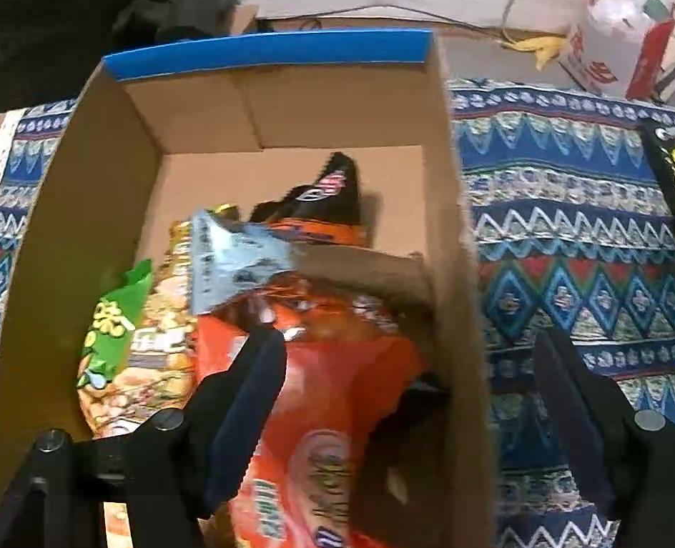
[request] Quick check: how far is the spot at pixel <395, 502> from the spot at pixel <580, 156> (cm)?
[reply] 27.9 centimetres.
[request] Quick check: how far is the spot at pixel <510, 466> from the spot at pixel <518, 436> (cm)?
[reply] 1.9 centimetres.
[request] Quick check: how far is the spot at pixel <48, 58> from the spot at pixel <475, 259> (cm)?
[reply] 65.3 centimetres.
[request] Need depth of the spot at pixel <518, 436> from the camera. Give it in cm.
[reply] 22.9 centimetres.
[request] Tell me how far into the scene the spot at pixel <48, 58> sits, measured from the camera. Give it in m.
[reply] 0.484 metres.
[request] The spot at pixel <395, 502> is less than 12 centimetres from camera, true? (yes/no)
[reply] No.
